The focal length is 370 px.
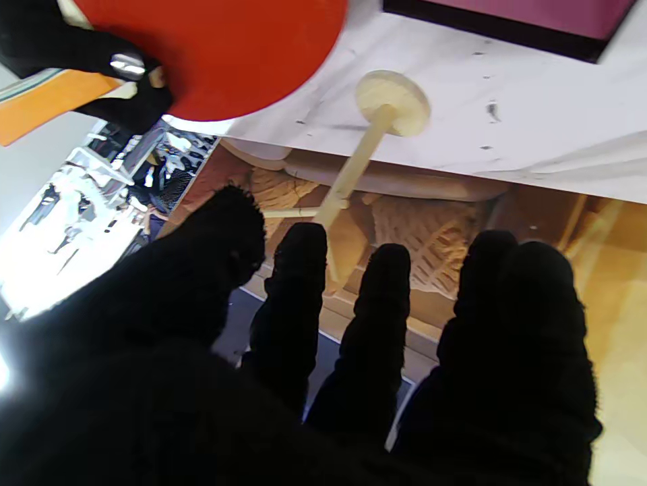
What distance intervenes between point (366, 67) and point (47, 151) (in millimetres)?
965

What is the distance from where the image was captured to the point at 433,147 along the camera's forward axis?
1.486 ft

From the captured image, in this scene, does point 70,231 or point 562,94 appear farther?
point 70,231

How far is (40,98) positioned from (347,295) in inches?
17.71

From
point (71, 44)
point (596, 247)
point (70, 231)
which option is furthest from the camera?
point (70, 231)

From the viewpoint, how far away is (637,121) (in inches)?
11.41

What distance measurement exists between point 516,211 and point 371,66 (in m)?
0.30

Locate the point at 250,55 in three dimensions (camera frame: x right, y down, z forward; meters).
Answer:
(-0.047, -0.119, 0.235)

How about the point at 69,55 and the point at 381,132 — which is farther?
the point at 381,132

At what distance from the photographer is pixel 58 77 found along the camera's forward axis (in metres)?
0.21

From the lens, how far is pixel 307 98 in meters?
0.49

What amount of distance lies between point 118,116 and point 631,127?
39.3 cm

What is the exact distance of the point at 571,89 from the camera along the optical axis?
0.965ft

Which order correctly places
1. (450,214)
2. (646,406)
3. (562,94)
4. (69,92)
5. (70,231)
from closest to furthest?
(69,92) → (562,94) → (646,406) → (450,214) → (70,231)

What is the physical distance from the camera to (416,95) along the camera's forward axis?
0.38 metres

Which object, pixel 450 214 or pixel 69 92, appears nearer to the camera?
pixel 69 92

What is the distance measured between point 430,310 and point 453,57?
0.31 metres

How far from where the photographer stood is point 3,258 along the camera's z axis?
11.716 feet

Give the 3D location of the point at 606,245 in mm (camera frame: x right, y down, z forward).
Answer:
(340, 3, 438)

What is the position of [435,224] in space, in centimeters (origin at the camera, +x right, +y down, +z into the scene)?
(17.5, -2.9, 57.5)

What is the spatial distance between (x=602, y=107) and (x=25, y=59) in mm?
399

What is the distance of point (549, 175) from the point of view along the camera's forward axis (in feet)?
1.30

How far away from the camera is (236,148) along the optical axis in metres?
0.93
